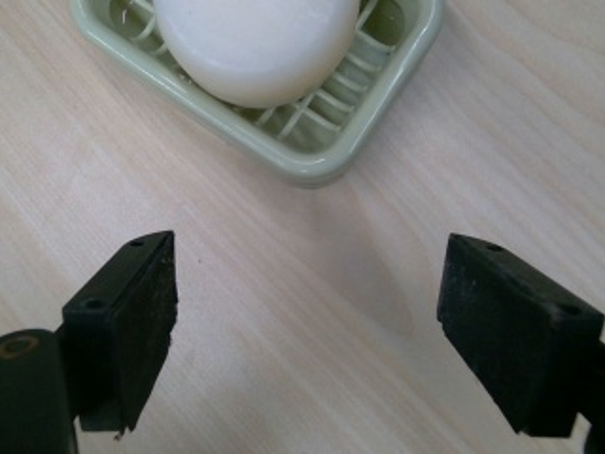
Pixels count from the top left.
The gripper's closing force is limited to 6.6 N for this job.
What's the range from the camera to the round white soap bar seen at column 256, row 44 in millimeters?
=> about 119 millimeters
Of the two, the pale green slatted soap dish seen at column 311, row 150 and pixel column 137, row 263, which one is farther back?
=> the pale green slatted soap dish seen at column 311, row 150
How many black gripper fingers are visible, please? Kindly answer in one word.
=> Two
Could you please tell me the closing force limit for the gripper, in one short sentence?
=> The closing force limit is 6.6 N.
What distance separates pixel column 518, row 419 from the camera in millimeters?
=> about 77 millimeters
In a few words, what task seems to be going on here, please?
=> Possibly picking up or placing soap
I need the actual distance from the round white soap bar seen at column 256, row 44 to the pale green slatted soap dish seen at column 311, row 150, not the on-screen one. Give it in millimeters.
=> about 47 millimeters
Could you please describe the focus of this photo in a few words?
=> Slightly soft and grainy
